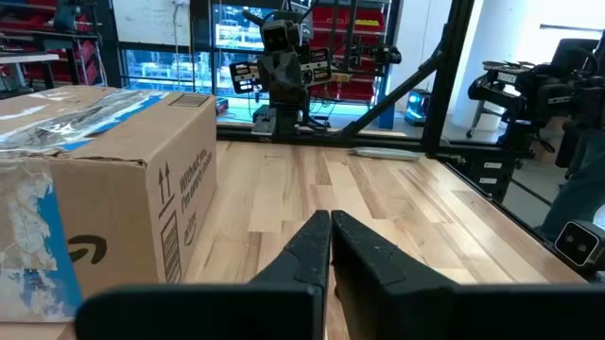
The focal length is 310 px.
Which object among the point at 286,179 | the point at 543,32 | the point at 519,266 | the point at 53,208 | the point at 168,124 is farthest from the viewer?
the point at 543,32

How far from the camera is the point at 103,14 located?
14.723ft

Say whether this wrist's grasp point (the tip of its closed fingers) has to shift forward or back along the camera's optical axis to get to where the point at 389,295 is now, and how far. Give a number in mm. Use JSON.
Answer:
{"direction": "back", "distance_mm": 54}

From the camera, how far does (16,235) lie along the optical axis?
22.5 centimetres

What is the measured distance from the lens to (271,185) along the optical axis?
53.4 centimetres

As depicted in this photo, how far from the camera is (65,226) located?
22.8 centimetres

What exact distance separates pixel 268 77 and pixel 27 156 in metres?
0.40

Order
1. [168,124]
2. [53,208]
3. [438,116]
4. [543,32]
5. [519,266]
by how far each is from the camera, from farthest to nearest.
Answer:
[543,32] > [438,116] > [519,266] > [168,124] > [53,208]

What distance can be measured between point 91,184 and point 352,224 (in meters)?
0.21

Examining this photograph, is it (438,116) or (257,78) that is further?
(438,116)

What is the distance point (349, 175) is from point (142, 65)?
17.231ft

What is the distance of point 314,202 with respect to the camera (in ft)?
1.61

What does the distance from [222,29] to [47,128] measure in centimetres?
499.3

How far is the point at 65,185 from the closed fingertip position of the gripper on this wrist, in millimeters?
211

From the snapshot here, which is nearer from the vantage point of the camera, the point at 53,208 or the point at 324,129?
the point at 53,208

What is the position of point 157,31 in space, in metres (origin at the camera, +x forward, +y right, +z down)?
(4.662, -2.261, -2.170)

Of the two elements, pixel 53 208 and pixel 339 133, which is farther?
pixel 339 133

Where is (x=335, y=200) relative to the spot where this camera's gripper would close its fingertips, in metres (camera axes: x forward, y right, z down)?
(0.389, 0.039, 0.026)

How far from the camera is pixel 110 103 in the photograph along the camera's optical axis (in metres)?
0.37

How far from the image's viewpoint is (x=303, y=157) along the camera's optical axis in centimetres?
67.8

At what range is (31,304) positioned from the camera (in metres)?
0.25

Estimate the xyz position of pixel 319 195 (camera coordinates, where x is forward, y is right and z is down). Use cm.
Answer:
(51.3, 2.4, 3.9)

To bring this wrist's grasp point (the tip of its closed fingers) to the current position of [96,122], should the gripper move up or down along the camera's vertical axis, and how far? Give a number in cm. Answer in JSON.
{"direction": "up", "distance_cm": 6.9}

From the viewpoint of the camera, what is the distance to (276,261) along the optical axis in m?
0.07

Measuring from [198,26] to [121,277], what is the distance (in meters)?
5.17

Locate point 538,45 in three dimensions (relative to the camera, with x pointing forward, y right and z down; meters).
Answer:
(3.715, 2.864, -1.560)

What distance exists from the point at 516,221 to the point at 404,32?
3.54 metres
